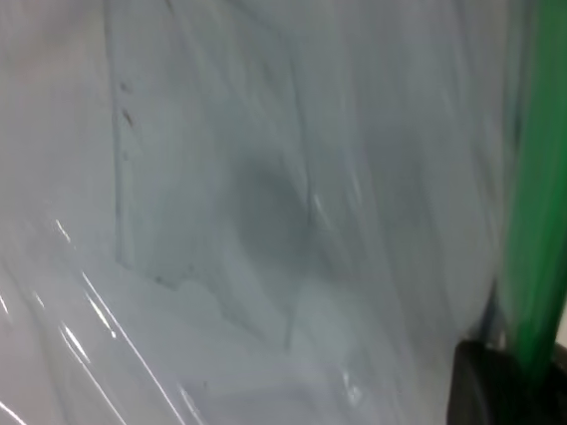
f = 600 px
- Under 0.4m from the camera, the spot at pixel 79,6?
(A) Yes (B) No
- A
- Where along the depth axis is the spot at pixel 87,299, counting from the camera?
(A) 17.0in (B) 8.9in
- B
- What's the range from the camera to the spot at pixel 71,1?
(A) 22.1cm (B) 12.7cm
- A
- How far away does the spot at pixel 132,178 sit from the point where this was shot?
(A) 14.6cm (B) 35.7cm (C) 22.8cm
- C
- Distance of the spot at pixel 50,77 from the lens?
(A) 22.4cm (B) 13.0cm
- A
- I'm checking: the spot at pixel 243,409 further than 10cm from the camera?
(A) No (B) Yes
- B
